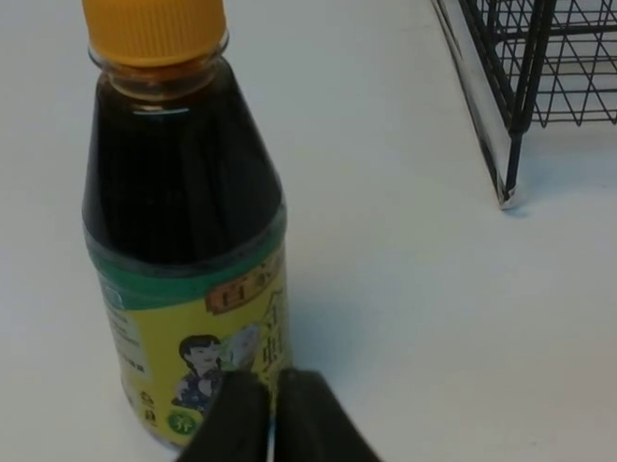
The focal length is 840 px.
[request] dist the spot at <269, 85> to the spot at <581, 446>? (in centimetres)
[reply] about 22.4 cm
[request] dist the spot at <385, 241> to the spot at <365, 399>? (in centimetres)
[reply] about 7.5 cm
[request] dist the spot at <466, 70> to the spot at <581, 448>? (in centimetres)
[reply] about 20.4 cm
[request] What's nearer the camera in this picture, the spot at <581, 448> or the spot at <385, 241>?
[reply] the spot at <581, 448>
